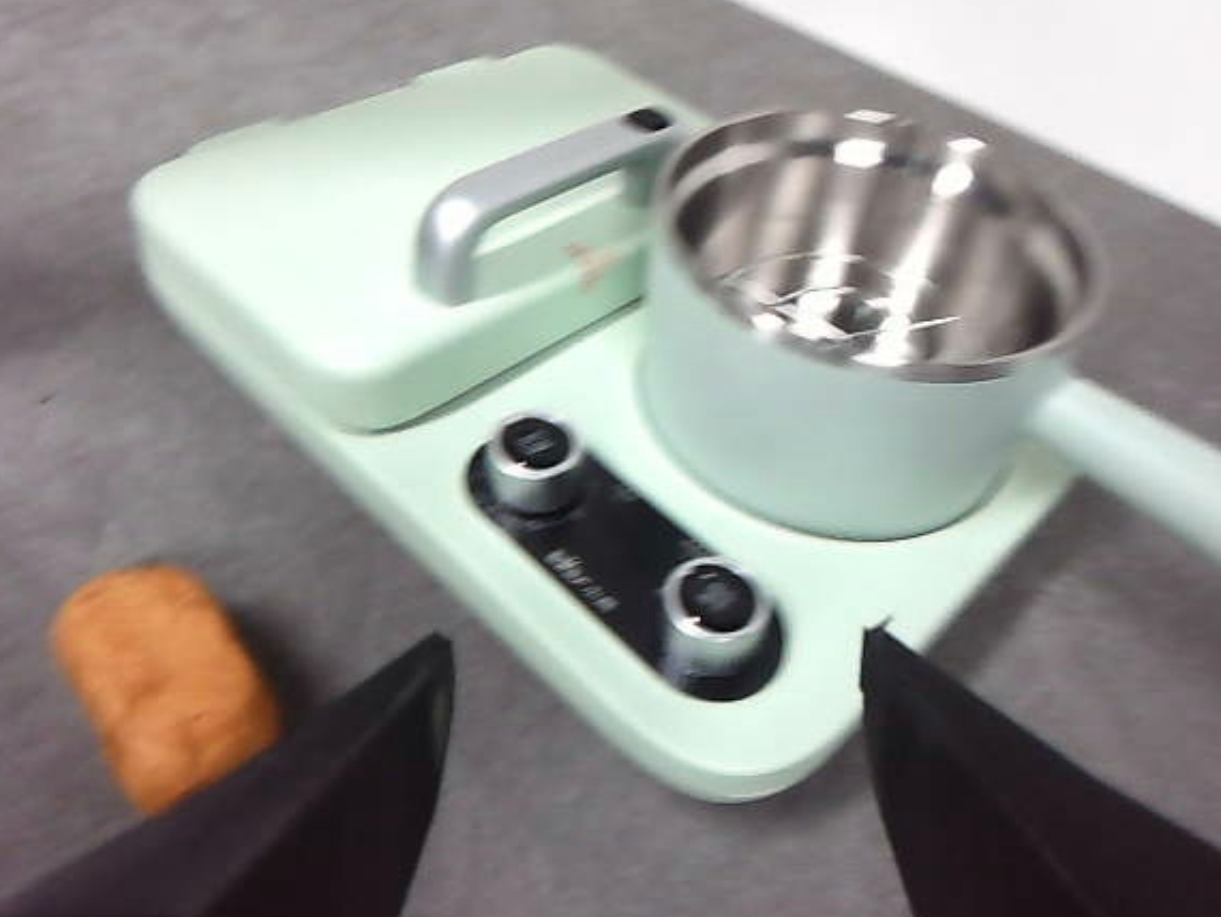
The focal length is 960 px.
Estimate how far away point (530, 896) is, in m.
0.305
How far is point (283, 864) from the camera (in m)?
0.078
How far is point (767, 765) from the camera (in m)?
0.287
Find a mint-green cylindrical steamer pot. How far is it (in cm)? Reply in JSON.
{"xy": [875, 305], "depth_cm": 39.5}
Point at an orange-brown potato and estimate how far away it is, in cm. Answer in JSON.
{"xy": [178, 701], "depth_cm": 28.9}
